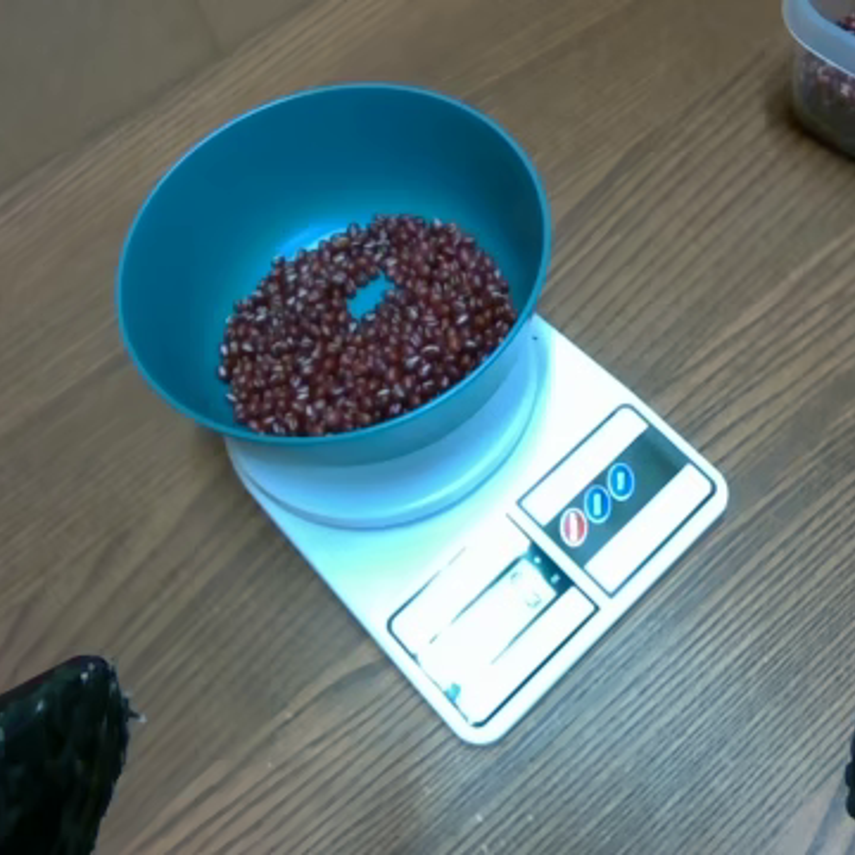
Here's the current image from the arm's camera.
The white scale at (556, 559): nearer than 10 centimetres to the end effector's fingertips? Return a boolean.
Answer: False
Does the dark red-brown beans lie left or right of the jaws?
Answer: Confirmed: left.
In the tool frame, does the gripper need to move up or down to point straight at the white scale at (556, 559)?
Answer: For pointing at the white scale at (556, 559), the required vertical shift in the end effector's frame is down.
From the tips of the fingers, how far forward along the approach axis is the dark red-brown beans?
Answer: It's 25.8 centimetres.
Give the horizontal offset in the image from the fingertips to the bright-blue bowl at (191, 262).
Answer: 13.3 centimetres to the left to line up with the bright-blue bowl.
